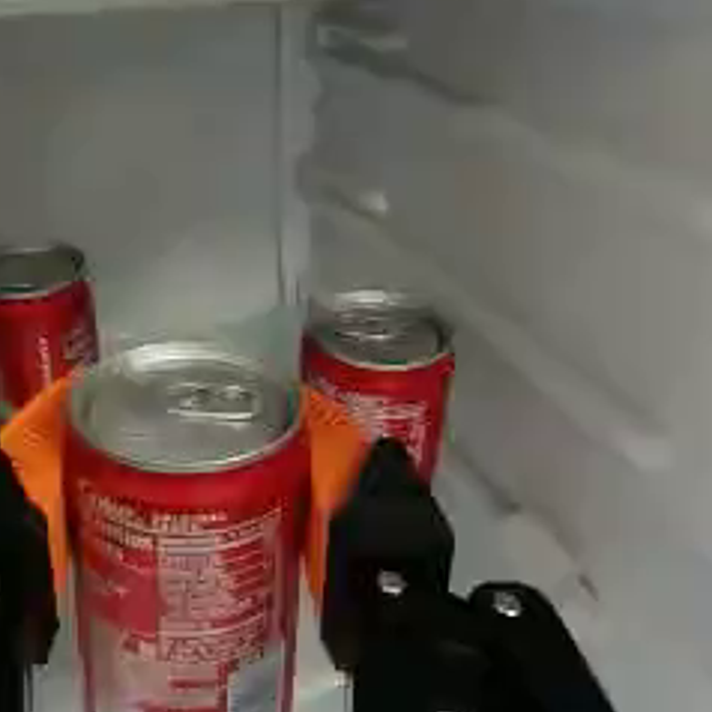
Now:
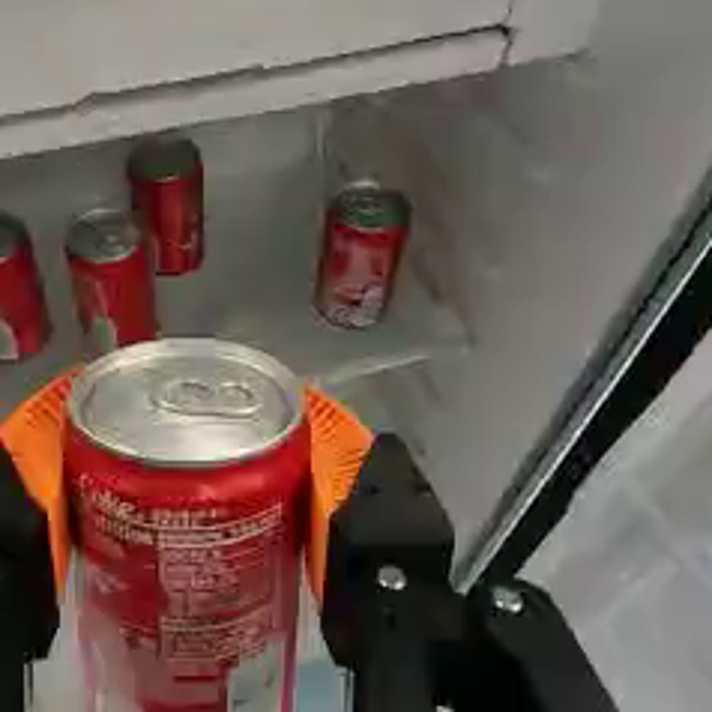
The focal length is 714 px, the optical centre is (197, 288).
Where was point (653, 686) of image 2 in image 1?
out of view
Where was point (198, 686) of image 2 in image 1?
moved
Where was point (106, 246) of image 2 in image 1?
out of view
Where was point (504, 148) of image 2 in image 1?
[618, 196]
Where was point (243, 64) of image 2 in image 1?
out of view
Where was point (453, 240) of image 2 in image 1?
[526, 396]
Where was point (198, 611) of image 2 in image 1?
moved
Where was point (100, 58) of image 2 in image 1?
out of view
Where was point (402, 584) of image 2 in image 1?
on the gripper
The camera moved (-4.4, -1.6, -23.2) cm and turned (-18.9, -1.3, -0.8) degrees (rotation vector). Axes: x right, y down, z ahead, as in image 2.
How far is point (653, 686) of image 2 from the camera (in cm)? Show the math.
Match in image 1: out of view, so can't triangulate
Estimated depth: about 36.0 cm
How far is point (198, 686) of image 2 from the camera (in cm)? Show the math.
Match in image 1: it moved, so can't triangulate
Estimated depth: about 16.0 cm
